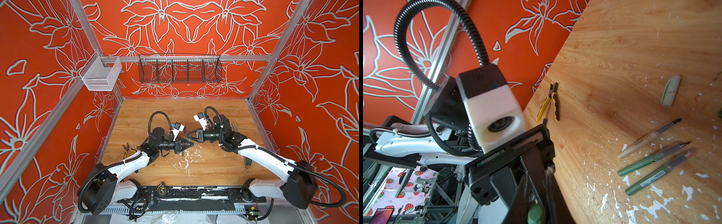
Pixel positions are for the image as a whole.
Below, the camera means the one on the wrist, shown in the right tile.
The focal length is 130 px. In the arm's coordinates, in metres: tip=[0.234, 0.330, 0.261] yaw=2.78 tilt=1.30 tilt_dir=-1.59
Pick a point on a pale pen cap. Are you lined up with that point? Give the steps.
Pale pen cap: pixel (671, 91)
Spot straight below the gripper: (645, 198)
Gap right in the picture ≈ 0.114 m
Gap up in the picture ≈ 0.149 m
Picture right, in the arm's axes = (cos(yaw), sin(yaw)) = (cos(2.78), sin(2.78)) = (-0.935, 0.354)
Picture up, in the arm's axes = (-sin(yaw), cos(yaw)) = (-0.354, -0.935)
Move = gap right * picture right + gap up * picture up = 0.114 * (-0.935, 0.354) + 0.149 * (-0.354, -0.935) = (-0.159, -0.099) m
New position = tip + move = (0.234, 0.330) + (-0.159, -0.099) = (0.075, 0.231) m
Distance to move = sqrt((-0.159)^2 + (-0.099)^2) = 0.187 m
Lined up (within 0.02 m)? 0.187 >= 0.02, so no
